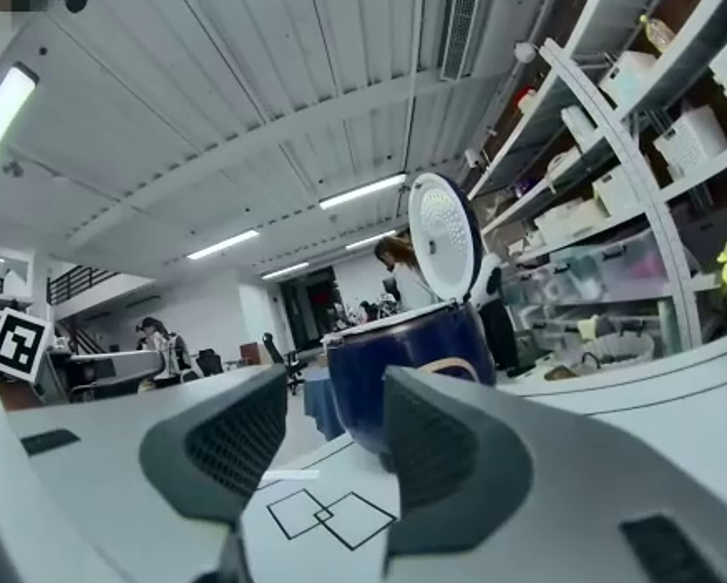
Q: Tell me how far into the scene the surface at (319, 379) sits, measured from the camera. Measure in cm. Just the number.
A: 169.7
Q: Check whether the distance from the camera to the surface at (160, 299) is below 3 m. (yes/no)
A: no
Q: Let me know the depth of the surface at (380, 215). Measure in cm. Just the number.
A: 527.7
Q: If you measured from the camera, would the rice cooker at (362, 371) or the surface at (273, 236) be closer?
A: rice cooker at (362, 371)
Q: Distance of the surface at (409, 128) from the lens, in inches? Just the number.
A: 96.3
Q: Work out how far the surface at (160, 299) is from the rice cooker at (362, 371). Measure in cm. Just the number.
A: 628.1
